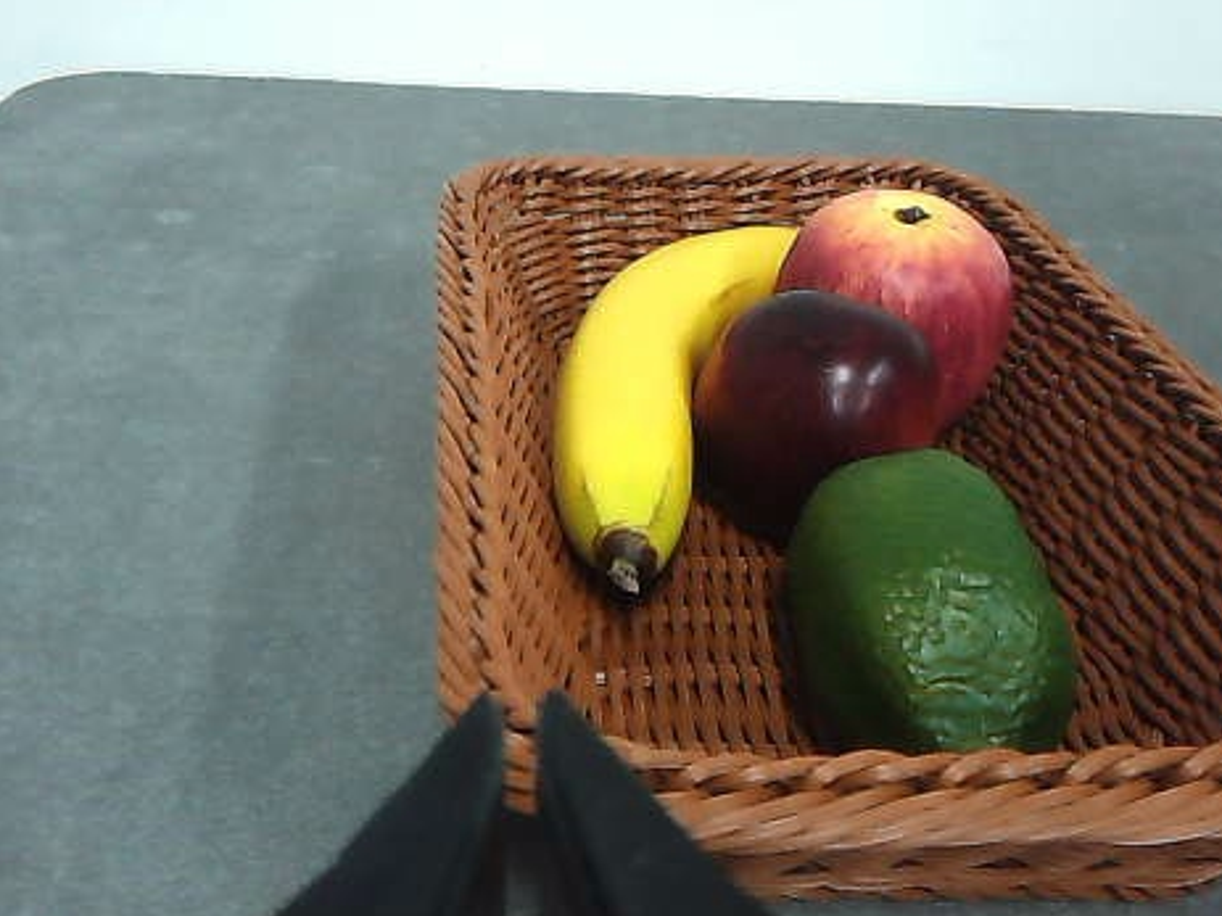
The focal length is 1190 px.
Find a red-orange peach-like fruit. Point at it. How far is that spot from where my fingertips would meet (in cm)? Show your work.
Where the fingertips would meet: at (530, 729), depth ≈ 12.3 cm
Red-orange peach-like fruit: at (903, 260), depth ≈ 33.6 cm
Ahead = object depth - fingertip depth = 33.6 - 12.3 = 21.3 cm
Right of the fingertips ≈ 10.6 cm
Down from the fingertips ≈ -8.1 cm
Distance = √(ahead² + right² + down²) = √(21.3² + 10.6² + (-8.1)²) = 25.1 cm
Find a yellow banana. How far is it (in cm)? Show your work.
Location: (640, 384)
Edges: (562, 356), (693, 407)
Apparent span = √((693 - 562)² + (407 - 356)²) = 141 px
Real span ≈ 4.0 cm
Depth = focal length · real span / apparent span = 1190 · 4.0 / 141 = 33.8 cm
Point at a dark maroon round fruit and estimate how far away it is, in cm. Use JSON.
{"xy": [819, 389], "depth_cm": 29.7}
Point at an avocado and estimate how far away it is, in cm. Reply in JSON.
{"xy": [932, 603], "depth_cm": 23.5}
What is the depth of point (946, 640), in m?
0.230
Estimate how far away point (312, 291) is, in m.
0.473
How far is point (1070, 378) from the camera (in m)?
0.340
